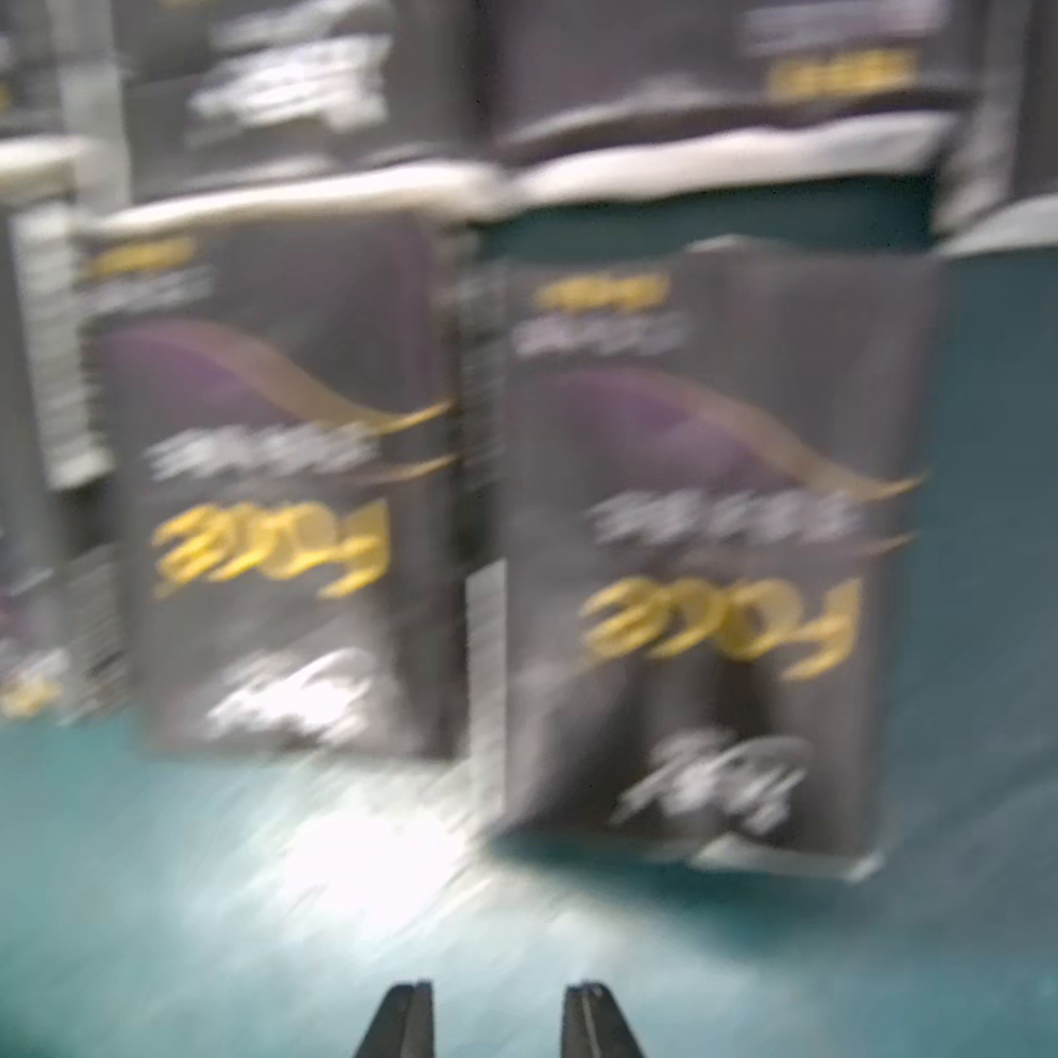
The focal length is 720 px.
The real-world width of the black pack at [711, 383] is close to 4.2cm.
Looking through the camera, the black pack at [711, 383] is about 7.6cm away.
